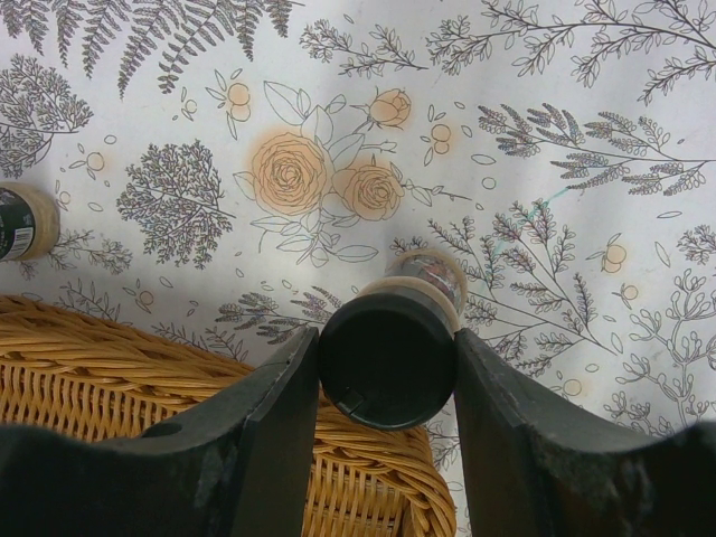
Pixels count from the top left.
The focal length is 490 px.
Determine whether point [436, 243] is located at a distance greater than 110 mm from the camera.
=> Yes.
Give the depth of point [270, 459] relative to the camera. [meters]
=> ~0.085 m.
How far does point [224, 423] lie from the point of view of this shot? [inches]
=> ~3.0 in.
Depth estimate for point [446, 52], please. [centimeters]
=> ~21.7 cm.
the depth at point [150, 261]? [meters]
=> ~0.255 m.
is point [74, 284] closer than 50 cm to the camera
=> Yes.
